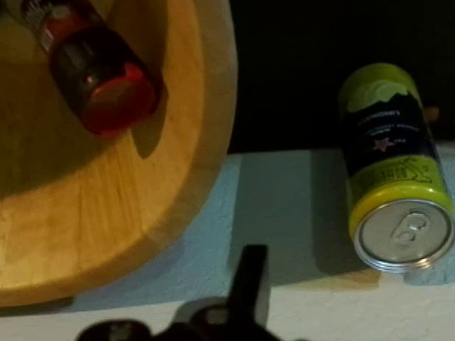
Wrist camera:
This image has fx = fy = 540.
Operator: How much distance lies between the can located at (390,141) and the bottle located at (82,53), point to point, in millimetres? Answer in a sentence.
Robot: A string stretched from the can located at (390,141) to the bottle located at (82,53) would measure 161 millimetres.
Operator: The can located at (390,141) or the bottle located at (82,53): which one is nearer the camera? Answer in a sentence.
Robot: Of the can located at (390,141) and the bottle located at (82,53), the one in front from the camera's view is the bottle.
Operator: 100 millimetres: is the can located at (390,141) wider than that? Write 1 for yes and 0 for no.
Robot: 0
